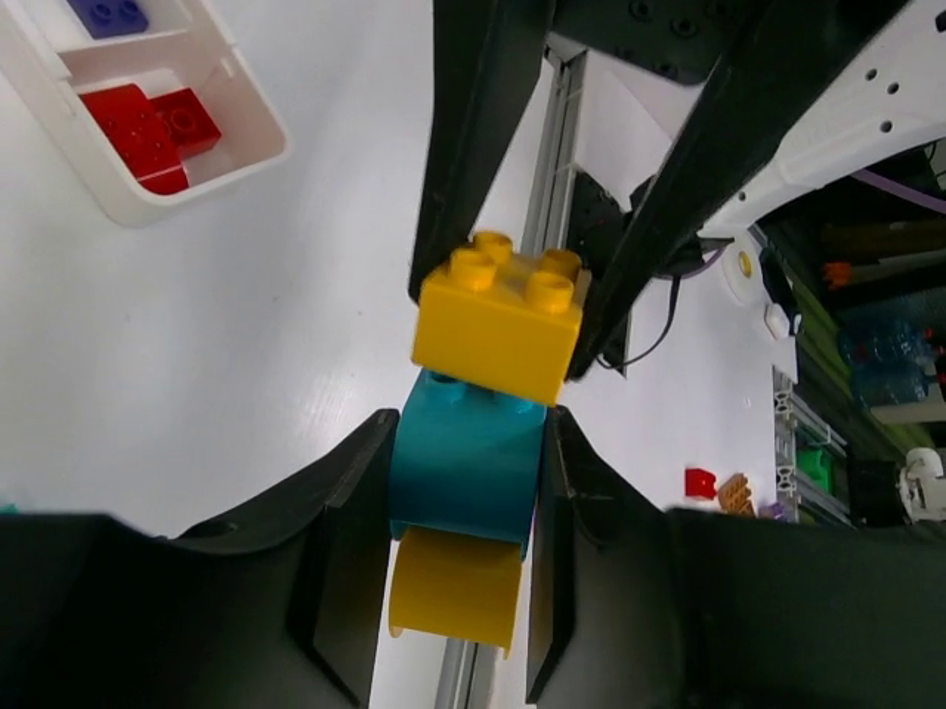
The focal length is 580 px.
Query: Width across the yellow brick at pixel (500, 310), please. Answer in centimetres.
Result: about 3.2 centimetres
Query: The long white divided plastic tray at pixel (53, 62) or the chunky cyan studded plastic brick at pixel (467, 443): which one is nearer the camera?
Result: the chunky cyan studded plastic brick
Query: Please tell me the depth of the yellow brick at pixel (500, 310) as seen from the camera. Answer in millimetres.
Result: about 114 millimetres
